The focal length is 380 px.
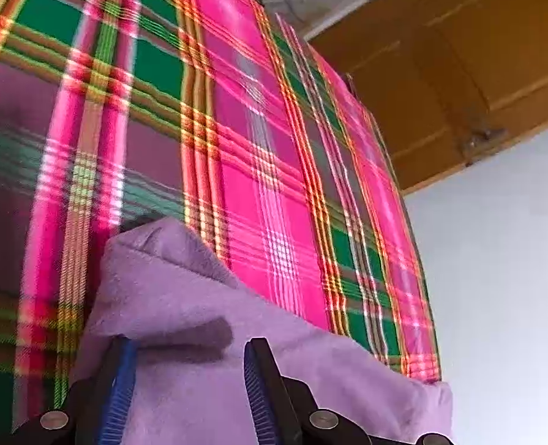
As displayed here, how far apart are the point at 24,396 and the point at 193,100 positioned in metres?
0.194

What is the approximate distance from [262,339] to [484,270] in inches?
53.10

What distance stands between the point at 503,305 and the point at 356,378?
1.232m

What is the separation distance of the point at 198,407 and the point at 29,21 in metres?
0.200

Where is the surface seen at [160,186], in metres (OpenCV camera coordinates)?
(-0.055, -0.018, 0.177)

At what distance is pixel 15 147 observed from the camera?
4.75 inches

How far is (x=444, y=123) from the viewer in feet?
3.941

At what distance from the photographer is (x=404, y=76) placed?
1373 mm

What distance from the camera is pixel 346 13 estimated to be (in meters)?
1.718

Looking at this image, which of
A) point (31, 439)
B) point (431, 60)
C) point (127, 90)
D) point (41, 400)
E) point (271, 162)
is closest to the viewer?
point (31, 439)

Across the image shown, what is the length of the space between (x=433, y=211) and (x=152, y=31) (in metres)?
1.377

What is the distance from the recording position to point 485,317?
116.0 centimetres

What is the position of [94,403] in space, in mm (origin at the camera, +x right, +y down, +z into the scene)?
(-40, 42, 72)

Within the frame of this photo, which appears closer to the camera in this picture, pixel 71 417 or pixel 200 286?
pixel 71 417

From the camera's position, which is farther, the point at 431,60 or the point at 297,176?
the point at 431,60

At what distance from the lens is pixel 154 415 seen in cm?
10.8

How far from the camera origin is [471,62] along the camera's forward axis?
118.6 cm

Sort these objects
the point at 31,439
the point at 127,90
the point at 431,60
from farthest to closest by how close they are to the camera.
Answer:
the point at 431,60
the point at 127,90
the point at 31,439

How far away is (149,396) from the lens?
4.34 inches

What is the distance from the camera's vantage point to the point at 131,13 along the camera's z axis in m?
0.215

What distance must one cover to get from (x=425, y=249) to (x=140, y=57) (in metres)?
1.369

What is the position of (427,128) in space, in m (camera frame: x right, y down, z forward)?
(0.557, -0.332, 1.245)

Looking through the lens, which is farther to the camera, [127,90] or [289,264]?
[289,264]
